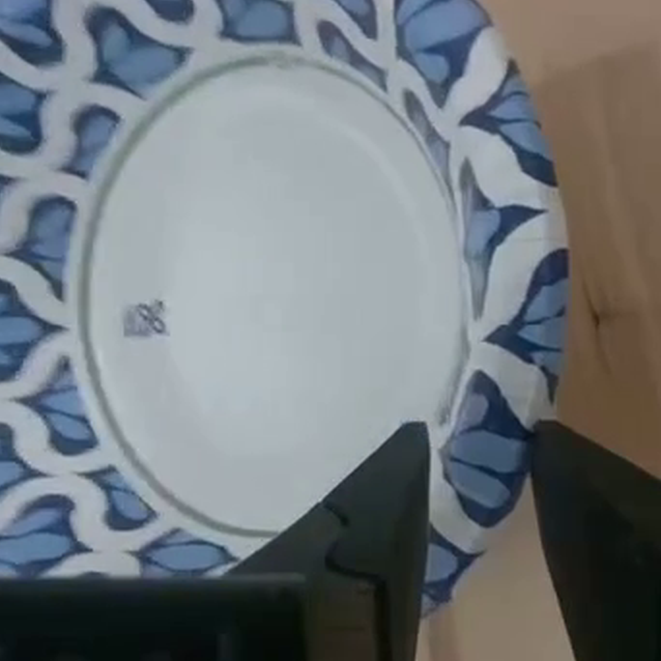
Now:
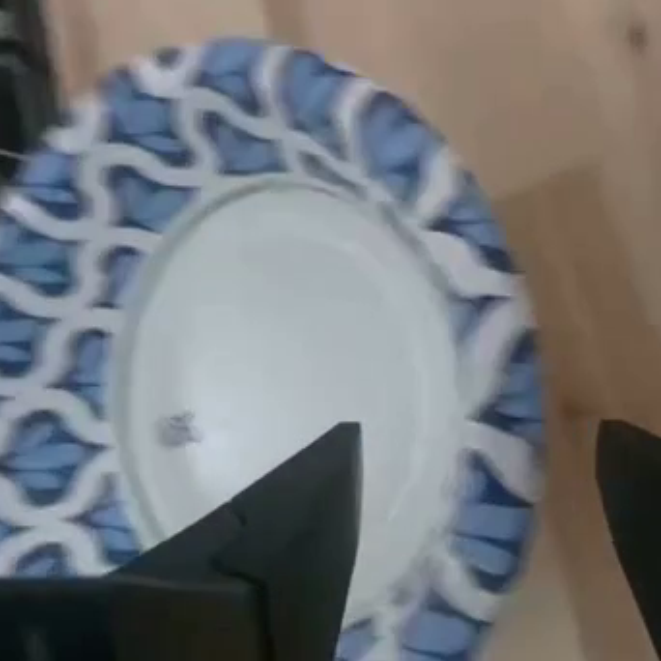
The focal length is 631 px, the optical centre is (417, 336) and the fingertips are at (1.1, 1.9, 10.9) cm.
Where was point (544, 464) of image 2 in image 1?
[555, 394]
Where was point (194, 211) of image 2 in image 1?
[185, 77]
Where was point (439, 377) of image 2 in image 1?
[445, 287]
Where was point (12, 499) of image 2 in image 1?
out of view
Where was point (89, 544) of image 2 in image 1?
[41, 429]
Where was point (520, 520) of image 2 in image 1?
[519, 454]
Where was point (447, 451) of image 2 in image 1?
[448, 369]
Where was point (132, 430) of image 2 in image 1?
[92, 312]
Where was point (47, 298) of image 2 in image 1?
[7, 153]
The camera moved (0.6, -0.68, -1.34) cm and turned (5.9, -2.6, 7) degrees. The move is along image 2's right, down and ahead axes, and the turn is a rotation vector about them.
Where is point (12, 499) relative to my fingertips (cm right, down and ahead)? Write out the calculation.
In image 1: out of view, so can't triangulate
Estimated depth ≈ 18.8 cm
Right of the camera = (x - centre x) × depth / focal length = (12 - 417) × 18.8 / 631 = -12.1 cm
Down from the camera = (y - centre y) × depth / focal length = (499 - 336) × 18.8 / 631 = 4.9 cm
From the fingertips = (right, down, depth) - fingertips = (-12.1, 4.9, 18.8) - (1.1, 1.9, 10.9) = (-13.2, 3.0, 7.9) cm
Would closing now pinch that exact spot? no
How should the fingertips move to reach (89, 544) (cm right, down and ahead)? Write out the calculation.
In image 1: (41, 429)
Lens distortion: small
Corrected for the turn = (41, 429) rotated by (-5.9, 2.6, -7) degrees = (88, 537)
Shift in y = 537 - 544 = -7 px, too small to triangulate
Estimated depth ≈ 19.4 cm
Right of the camera ≈ -10.2 cm
Down from the camera ≈ 6.5 cm
From the fingertips = (right, down, depth) - fingertips = (-10.2, 6.5, 19.4) - (1.1, 1.9, 10.9) = (-11.3, 4.6, 8.5) cm
Would closing now pinch that exact spot? no
